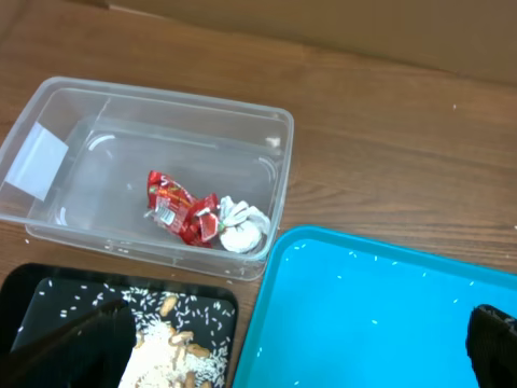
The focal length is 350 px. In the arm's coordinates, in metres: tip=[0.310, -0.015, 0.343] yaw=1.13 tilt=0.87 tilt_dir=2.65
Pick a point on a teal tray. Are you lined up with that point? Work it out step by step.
Teal tray: pixel (367, 302)
Spot straight below the gripper: (283, 341)
Offset right in the image ≈ 0.103 m
Offset up in the image ≈ 0.046 m
Image right, in the arm's axes = (cos(yaw), sin(yaw)) = (cos(1.13), sin(1.13)) = (0.427, 0.904)
Image up, in the arm's axes = (-sin(yaw), cos(yaw)) = (-0.904, 0.427)
Move = offset right × image right + offset up × image up = 0.103 × (0.427, 0.904) + 0.046 × (-0.904, 0.427) = (0.002, 0.113) m
Target = tip + move = (0.310, -0.015) + (0.002, 0.113) = (0.312, 0.098) m
Distance to move = √(0.002² + 0.113²) = 0.113 m
Lined up (within 0.02 m)? 0.113 ≥ 0.02, so no
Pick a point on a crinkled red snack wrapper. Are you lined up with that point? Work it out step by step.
Crinkled red snack wrapper: pixel (183, 211)
Spot straight below the gripper: (283, 341)
Offset right in the image ≈ -0.129 m
Offset up in the image ≈ 0.147 m
Image right, in the arm's axes = (cos(yaw), sin(yaw)) = (cos(1.13), sin(1.13)) = (0.427, 0.904)
Image up, in the arm's axes = (-sin(yaw), cos(yaw)) = (-0.904, 0.427)
Move = offset right × image right + offset up × image up = -0.129 × (0.427, 0.904) + 0.147 × (-0.904, 0.427) = (-0.188, -0.054) m
Target = tip + move = (0.310, -0.015) + (-0.188, -0.054) = (0.122, -0.069) m
Distance to move = √((-0.188)² + (-0.054)²) = 0.196 m
Lined up (within 0.02 m)? 0.196 ≥ 0.02, so no
